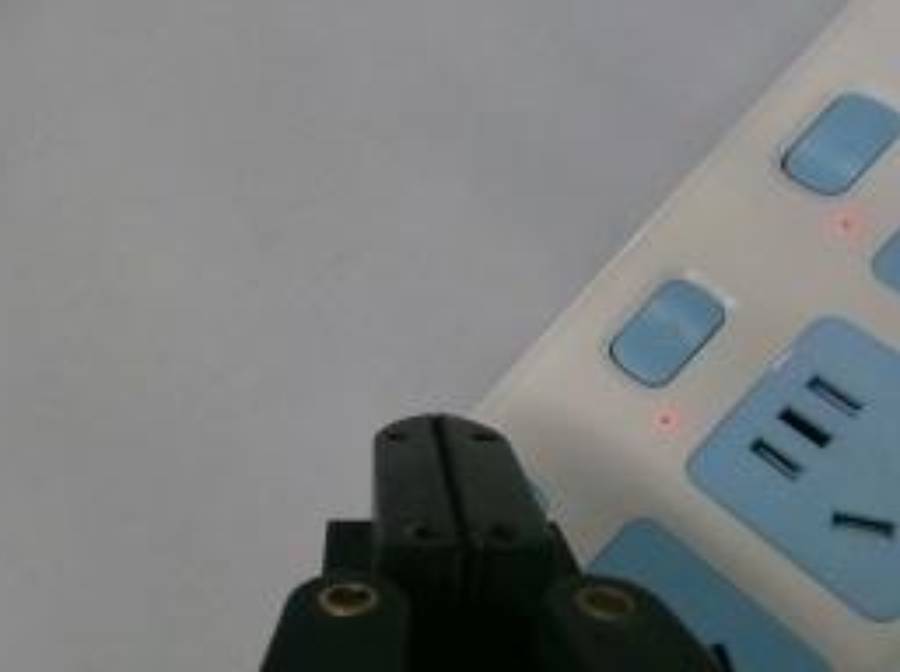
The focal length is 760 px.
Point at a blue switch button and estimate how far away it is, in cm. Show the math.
Location: (856, 131)
Edge pixels: (802, 184), (881, 105)
Size in the image = sqrt((881 - 802)^2 + (184 - 105)^2) = 112 px
Actual size: about 1.8 cm
Depth = focal length * actual size / size in the image = 760 * 1.8 / 112 = 12.2 cm
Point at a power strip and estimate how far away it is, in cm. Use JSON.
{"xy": [796, 411], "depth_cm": 11.2}
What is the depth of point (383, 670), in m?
0.063
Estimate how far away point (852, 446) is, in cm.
10.8
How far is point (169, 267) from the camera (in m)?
0.197
